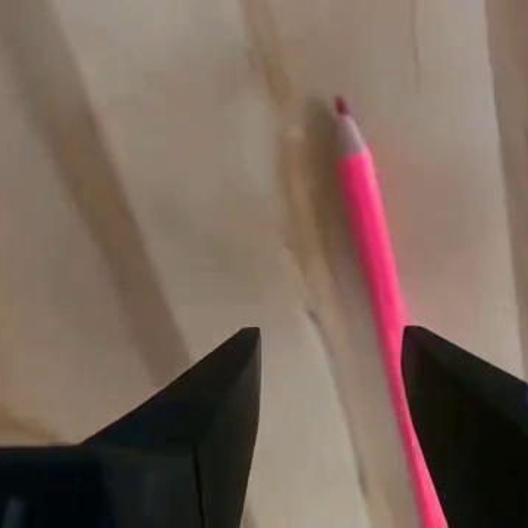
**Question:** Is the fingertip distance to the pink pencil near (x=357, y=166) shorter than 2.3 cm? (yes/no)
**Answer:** No.

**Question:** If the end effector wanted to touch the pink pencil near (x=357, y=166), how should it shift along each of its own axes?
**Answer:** Right by 0.5 cm, then up by 3.8 cm, then forward by 1.6 cm.

